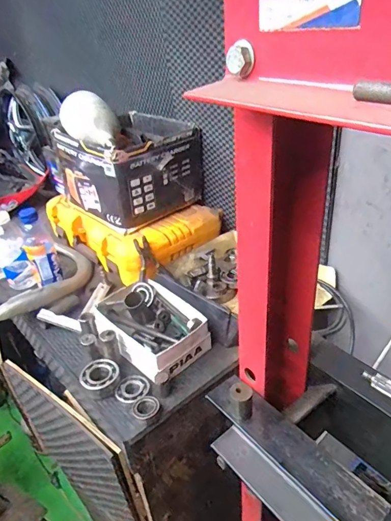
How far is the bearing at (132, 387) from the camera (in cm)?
72.5
